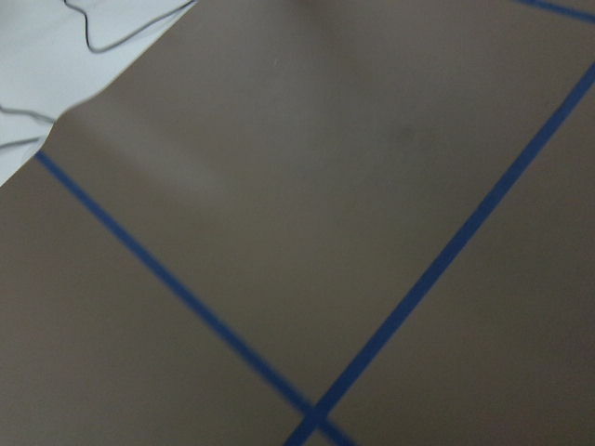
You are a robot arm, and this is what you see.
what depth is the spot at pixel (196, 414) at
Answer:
0.309 m.
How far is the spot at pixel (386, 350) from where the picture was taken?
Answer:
0.298 m.
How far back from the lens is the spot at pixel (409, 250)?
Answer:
0.324 m.
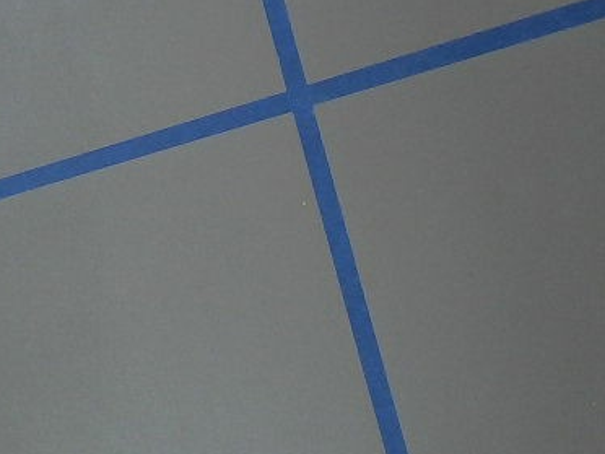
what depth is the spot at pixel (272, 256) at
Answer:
0.365 m.
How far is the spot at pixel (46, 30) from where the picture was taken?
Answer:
0.373 m.
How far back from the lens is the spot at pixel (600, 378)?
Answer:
0.345 m.
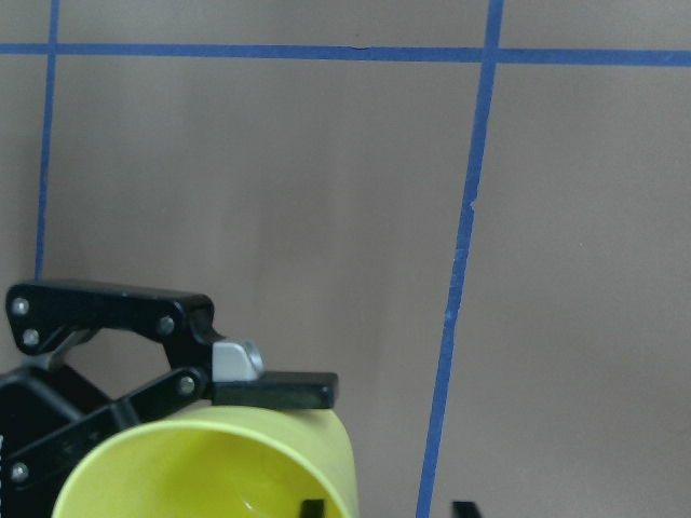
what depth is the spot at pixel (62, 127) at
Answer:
0.468 m.
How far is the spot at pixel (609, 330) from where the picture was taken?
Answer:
0.332 m.
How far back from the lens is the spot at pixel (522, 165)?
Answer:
0.344 m.
